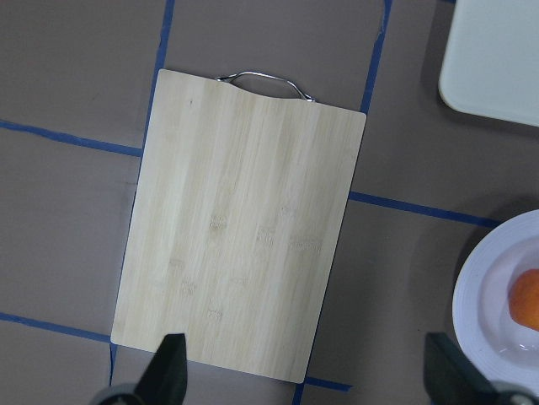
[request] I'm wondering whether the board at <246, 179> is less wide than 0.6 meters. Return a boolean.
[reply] True
